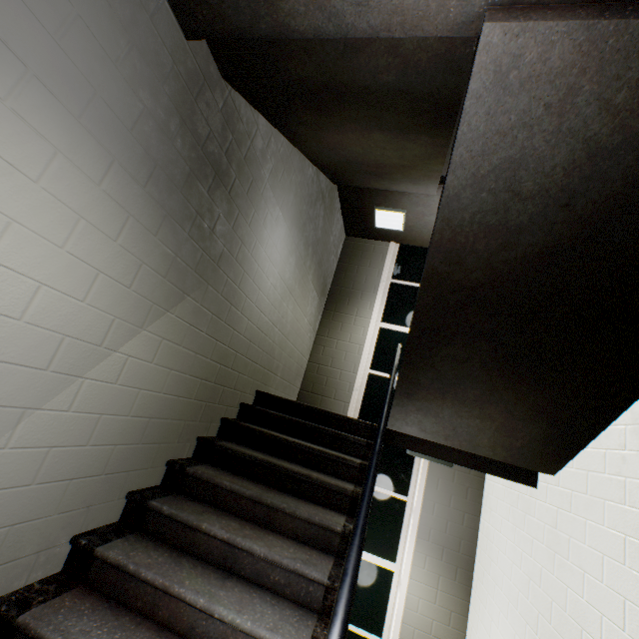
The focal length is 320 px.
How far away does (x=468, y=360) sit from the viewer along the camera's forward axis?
2354mm

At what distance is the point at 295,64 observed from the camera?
6.12ft

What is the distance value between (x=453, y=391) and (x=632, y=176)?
68.4 inches

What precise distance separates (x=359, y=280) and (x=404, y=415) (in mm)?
3350

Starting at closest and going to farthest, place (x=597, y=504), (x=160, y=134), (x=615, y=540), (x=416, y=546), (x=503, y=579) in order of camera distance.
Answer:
(x=160, y=134) → (x=615, y=540) → (x=597, y=504) → (x=503, y=579) → (x=416, y=546)

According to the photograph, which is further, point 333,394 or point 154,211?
point 333,394

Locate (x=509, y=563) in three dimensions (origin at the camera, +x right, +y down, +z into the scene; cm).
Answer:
(197, 253, 332)

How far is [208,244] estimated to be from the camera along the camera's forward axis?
2.30 meters

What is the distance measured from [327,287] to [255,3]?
4469 millimetres

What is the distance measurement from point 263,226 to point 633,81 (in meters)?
2.50

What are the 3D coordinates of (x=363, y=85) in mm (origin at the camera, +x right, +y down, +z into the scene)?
(263, -1388, 1894)

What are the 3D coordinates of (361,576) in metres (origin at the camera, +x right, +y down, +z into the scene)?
(0.61, 3.67, 4.57)

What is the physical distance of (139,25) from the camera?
1.49 m

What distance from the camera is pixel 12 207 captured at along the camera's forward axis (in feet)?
3.85

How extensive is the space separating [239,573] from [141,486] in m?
0.88

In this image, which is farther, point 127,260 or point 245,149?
point 245,149

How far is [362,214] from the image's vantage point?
554 centimetres

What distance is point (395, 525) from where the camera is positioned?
4.70 metres

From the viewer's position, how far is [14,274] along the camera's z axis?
4.01 feet

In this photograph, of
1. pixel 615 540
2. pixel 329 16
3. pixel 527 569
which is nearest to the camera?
pixel 329 16

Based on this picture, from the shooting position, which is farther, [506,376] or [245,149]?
[245,149]

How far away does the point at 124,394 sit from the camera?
186 centimetres

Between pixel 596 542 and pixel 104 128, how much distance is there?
12.4ft
